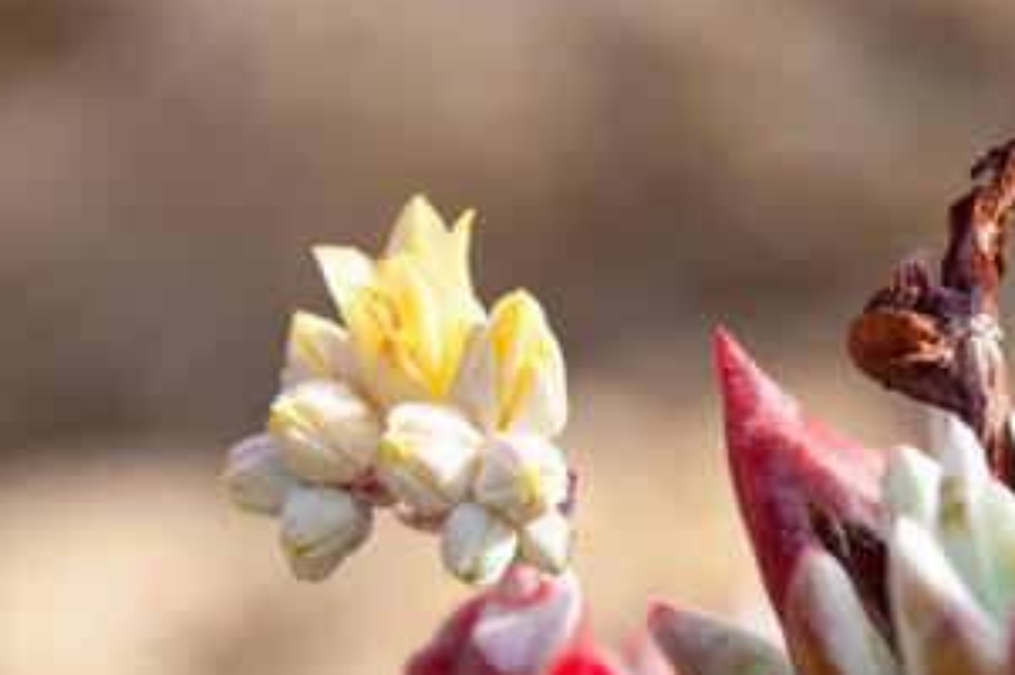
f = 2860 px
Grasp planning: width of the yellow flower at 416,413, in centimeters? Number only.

2.2

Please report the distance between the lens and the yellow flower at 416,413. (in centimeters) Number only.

18.2

